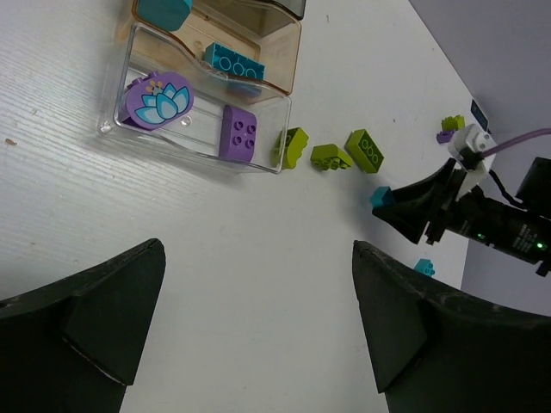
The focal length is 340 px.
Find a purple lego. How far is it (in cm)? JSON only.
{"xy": [238, 137], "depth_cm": 35.1}
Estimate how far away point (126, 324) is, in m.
0.111
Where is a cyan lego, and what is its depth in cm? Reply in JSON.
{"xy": [220, 56], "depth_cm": 34.7}
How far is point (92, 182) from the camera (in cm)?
29.0
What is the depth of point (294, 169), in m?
0.435
